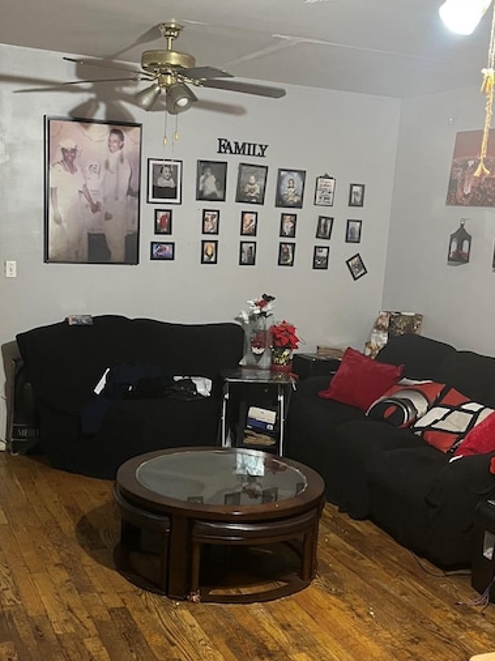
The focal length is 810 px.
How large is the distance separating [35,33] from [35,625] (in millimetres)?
3195

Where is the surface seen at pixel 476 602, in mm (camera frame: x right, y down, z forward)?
(1030, 1228, 3621)

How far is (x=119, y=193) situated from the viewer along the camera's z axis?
218 inches

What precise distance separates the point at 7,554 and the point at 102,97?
3.05m

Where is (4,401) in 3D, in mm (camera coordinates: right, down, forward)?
(-1636, 481, 5438)

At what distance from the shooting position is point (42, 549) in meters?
3.94

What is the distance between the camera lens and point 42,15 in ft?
13.5

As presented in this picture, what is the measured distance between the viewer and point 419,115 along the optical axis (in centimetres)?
599

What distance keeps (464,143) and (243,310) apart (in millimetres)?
1945

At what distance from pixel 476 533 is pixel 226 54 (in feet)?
10.0

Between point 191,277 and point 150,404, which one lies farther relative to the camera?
point 191,277

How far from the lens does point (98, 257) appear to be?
555 cm

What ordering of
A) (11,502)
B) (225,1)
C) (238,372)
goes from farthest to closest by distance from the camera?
1. (238,372)
2. (11,502)
3. (225,1)

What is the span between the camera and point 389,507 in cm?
427

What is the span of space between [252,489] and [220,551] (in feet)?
1.59

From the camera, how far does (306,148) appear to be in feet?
19.8

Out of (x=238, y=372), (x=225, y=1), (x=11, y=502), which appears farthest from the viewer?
(x=238, y=372)

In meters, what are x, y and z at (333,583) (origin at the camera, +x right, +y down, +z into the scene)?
(0.40, 1.18, 3.75)

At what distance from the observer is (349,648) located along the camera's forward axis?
318 cm

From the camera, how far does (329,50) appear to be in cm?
456

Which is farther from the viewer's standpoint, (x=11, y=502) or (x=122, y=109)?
(x=122, y=109)

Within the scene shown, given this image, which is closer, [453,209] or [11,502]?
[11,502]

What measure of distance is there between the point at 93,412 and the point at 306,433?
1318mm
